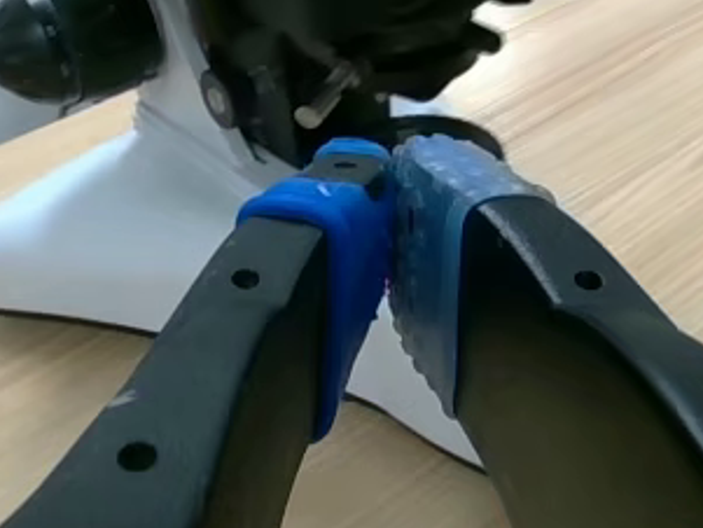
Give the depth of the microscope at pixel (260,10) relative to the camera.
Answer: 0.208 meters
